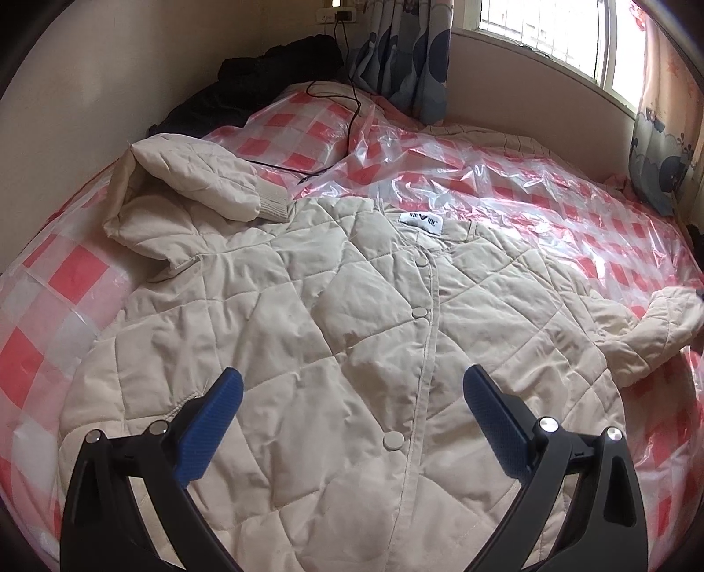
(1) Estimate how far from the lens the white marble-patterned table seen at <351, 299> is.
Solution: Not in the image
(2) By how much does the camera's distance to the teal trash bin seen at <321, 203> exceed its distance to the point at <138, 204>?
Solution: Not in frame
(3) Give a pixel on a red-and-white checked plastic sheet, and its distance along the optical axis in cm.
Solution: <528, 175>, 54.0 centimetres
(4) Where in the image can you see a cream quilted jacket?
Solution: <352, 330>
